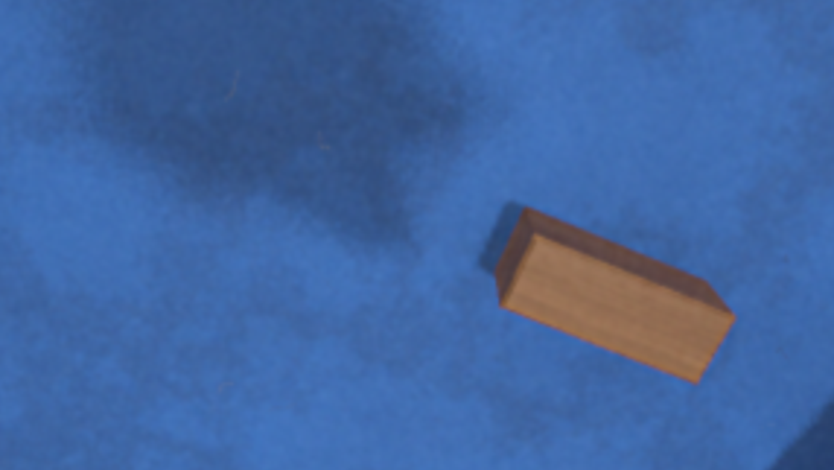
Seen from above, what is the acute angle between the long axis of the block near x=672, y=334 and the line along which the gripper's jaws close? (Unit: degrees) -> 25
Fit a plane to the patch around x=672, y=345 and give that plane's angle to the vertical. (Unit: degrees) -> 90
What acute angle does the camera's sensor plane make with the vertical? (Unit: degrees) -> 72
